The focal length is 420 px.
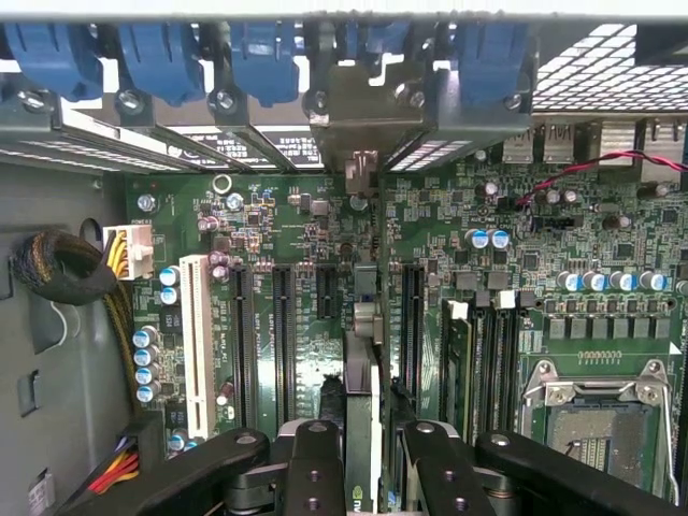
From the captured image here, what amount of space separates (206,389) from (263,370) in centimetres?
2.8

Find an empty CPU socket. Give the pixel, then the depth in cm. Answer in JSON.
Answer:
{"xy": [597, 418], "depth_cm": 21.1}

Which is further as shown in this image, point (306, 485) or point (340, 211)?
point (340, 211)

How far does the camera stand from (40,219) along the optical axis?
152 mm

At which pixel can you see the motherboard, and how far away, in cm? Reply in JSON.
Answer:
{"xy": [300, 231], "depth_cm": 20.1}

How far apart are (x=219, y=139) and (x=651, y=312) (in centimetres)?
21.5

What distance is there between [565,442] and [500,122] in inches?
7.45

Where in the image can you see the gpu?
(362,323)

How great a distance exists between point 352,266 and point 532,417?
11.9 centimetres

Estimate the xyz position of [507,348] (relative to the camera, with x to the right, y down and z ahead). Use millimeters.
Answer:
(80, 42, 205)

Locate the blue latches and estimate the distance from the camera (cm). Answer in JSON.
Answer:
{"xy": [258, 54], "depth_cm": 7.4}

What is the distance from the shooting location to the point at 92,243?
0.188 m

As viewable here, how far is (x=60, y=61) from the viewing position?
7.6cm

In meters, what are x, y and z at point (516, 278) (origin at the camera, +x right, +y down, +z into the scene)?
(0.084, 0.008, 0.204)

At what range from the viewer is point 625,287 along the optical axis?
0.647 feet

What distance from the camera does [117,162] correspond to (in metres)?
0.151

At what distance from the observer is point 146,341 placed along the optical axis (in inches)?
7.84

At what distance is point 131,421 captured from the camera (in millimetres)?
213

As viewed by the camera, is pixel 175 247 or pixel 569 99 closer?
pixel 569 99

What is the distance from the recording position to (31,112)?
0.088 m

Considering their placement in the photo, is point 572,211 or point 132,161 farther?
point 572,211
